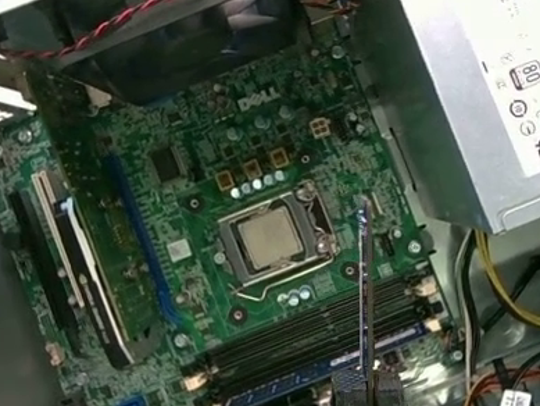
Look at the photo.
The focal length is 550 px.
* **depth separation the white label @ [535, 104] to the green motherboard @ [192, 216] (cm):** 15.9
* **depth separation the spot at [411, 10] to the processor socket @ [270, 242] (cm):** 14.3
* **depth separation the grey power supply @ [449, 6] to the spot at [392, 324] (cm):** 13.7
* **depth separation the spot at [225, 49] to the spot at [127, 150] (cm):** 8.5
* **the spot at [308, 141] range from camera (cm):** 34.5
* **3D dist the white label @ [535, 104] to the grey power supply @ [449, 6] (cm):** 4.9
